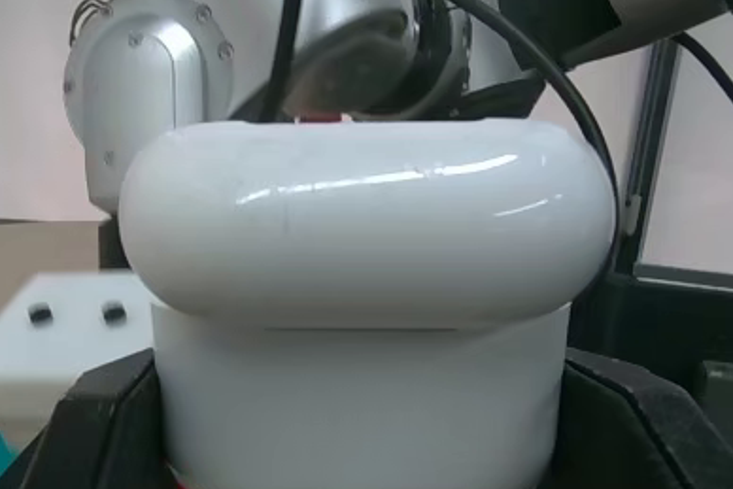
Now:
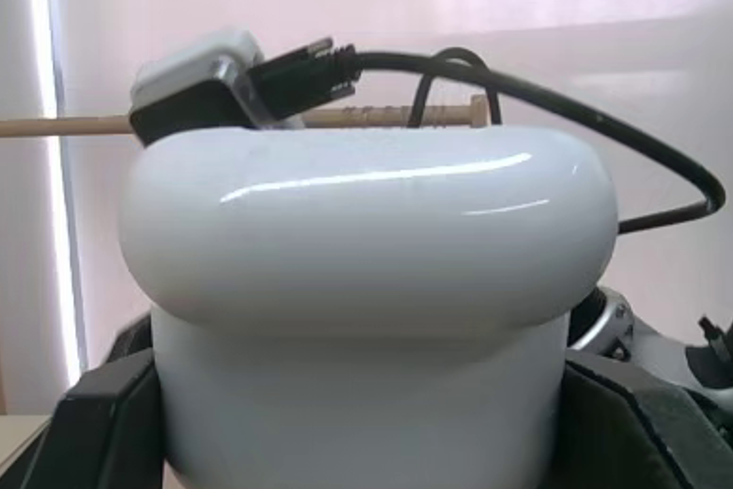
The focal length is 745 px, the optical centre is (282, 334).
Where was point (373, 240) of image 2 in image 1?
moved
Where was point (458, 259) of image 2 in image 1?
moved
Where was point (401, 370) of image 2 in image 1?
moved
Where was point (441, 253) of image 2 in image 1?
moved
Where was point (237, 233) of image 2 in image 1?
moved
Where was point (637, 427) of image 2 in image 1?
on the gripper
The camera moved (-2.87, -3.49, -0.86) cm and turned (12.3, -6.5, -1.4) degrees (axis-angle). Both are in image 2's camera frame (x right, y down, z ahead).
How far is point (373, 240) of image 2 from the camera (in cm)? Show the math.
In image 1: it moved, so can't triangulate
Depth: about 7.4 cm
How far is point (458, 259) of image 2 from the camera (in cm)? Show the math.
In image 1: it moved, so can't triangulate
Depth: about 7.3 cm
